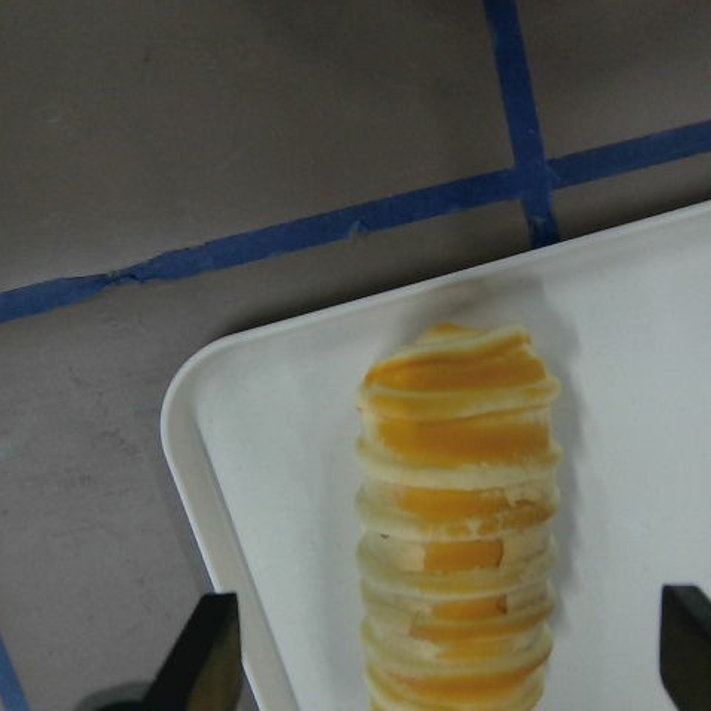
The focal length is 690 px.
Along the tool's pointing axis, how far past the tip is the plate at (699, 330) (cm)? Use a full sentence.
Measured along the approach axis, the fingertips are short of the plate by 8.8 centimetres.
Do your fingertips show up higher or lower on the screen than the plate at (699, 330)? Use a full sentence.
In the frame, the fingertips appear lower than the plate at (699, 330).
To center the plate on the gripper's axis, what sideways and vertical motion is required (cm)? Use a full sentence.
Aiming the tool tip at the plate without moving forward requires 9.4 centimetres to the right and 5.8 centimetres up.
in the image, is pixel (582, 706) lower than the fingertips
Yes.
